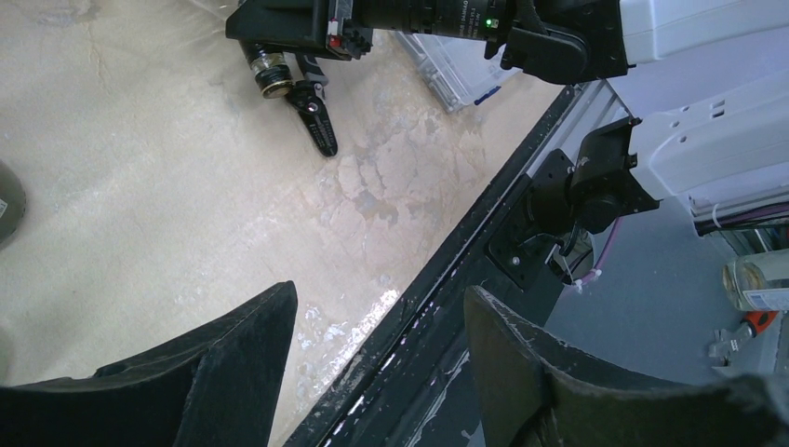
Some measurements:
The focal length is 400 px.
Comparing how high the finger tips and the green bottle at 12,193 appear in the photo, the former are lower.
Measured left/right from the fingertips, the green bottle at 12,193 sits 23.3 centimeters to the left.
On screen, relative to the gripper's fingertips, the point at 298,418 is lower.
